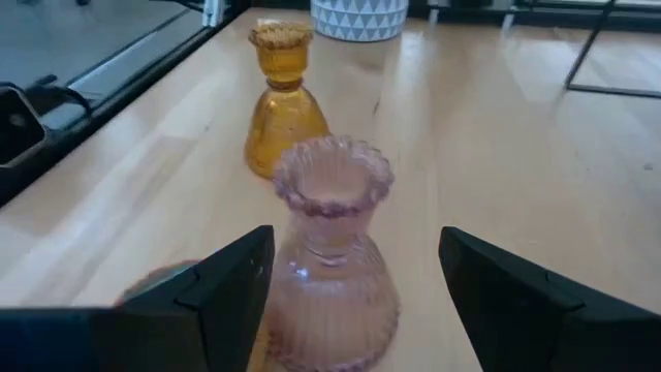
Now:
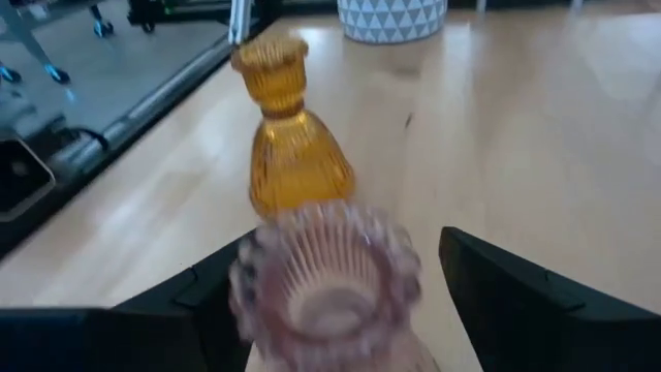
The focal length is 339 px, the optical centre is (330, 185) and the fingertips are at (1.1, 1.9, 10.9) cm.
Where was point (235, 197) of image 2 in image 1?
[230, 160]
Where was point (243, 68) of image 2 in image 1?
[261, 44]
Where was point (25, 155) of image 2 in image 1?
[22, 107]
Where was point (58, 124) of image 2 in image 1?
[49, 82]
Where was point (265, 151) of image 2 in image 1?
[265, 117]
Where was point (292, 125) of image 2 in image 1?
[291, 98]
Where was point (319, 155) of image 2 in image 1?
[310, 126]
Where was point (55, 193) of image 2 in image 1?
[48, 149]
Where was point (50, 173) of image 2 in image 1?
[43, 128]
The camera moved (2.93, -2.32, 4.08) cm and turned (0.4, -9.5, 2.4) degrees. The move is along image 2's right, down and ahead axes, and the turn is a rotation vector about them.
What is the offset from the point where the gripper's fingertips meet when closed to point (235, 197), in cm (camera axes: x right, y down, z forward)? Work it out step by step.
In image 1: (230, 160)
Lens distortion: small
With the camera's turn undone = (230, 160) rotated by (-0.4, 9.5, -2.4) degrees = (288, 166)
Shift in x = 288 − 235 = 53 px
Pixels from centre = 288 − 330 = -42 px
Depth = (focal length × move right − pixels from centre × move ahead) ÷ shift = (339 × 2.93 − (-42) × 4.08) ÷ 53 = (993.27 − (-171.36)) ÷ 53 = 1164.63 ÷ 53 = 22.0 cm
Right of the camera = (x − centre x) × depth ÷ focal length = (235 − 330) × 22.0 ÷ 339 = -6.2 cm
Down from the camera = (y − centre y) × depth ÷ focal length = (197 − 185) × 22.0 ÷ 339 = 0.8 cm
From the fingertips = (right, down, depth) − fingertips = (-6.2, 0.8, 22.0) − (1.1, 1.9, 10.9) = (-7.3, -1.1, 11.1) cm
Would closing now pinch that exact spot? no
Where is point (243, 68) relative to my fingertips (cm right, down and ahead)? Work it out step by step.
In image 1: (261, 44)
Lens distortion: small
With the camera's turn undone = (261, 44) rotated by (-0.4, 9.5, -2.4) degrees = (313, 51)
Shift in x = 313 − 243 = 70 px
Pixels from centre = 313 − 330 = -17 px
Depth = (focal length × move right − pixels from centre × move ahead) ÷ shift = (339 × 2.93 − (-17) × 4.08) ÷ 70 = (993.27 − (-69.36)) ÷ 70 = 1062.63 ÷ 70 = 15.2 cm
Right of the camera = (x − centre x) × depth ÷ focal length = (243 − 330) × 15.2 ÷ 339 = -3.9 cm
Down from the camera = (y − centre y) × depth ÷ focal length = (68 − 185) × 15.2 ÷ 339 = -5.2 cm
From the fingertips = (right, down, depth) − fingertips = (-3.9, -5.2, 15.2) − (1.1, 1.9, 10.9) = (-5.0, -7.1, 4.3) cm
Would closing now pinch that exact spot? no
